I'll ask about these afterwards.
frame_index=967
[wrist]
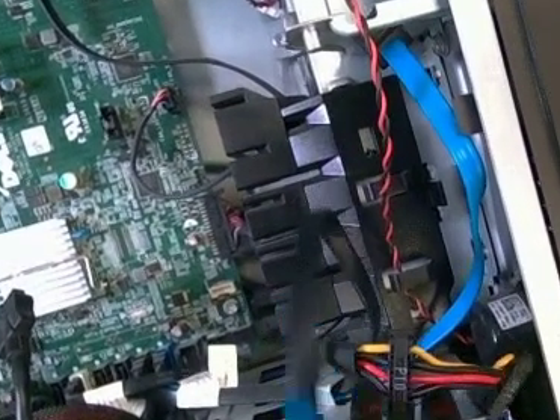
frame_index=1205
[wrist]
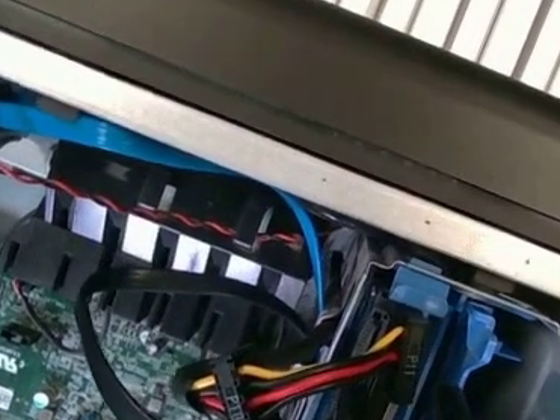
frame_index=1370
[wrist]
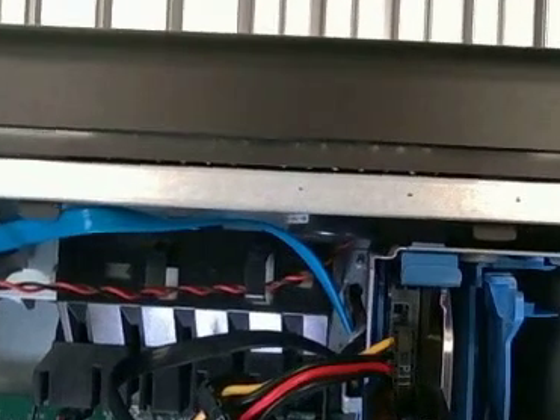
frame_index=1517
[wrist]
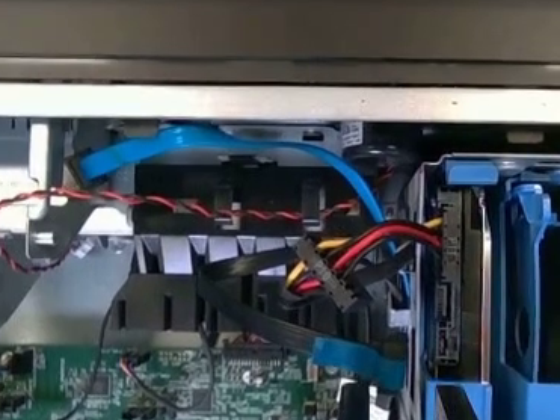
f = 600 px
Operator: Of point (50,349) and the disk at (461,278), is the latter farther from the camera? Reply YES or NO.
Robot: NO.
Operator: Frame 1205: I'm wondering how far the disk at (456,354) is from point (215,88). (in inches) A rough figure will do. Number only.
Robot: 5
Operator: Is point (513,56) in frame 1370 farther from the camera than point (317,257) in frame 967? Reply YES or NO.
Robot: NO.
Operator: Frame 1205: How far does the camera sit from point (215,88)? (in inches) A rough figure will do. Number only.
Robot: 6
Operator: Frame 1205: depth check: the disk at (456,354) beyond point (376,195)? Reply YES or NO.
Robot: YES.
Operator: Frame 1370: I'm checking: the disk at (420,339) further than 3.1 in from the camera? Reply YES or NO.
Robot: YES.
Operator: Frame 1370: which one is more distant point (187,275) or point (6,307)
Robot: point (6,307)
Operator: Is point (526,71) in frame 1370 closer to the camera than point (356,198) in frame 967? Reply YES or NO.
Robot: YES.
